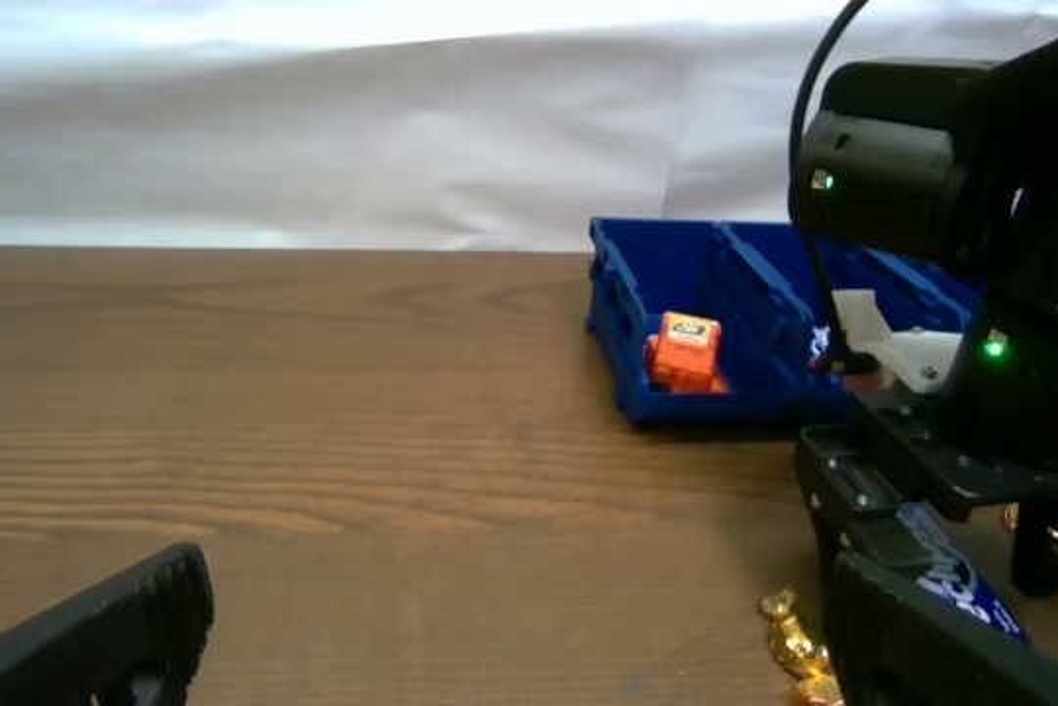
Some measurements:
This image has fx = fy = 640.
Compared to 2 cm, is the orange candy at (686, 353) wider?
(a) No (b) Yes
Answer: b
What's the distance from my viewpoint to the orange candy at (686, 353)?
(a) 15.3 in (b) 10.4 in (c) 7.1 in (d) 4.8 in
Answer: a
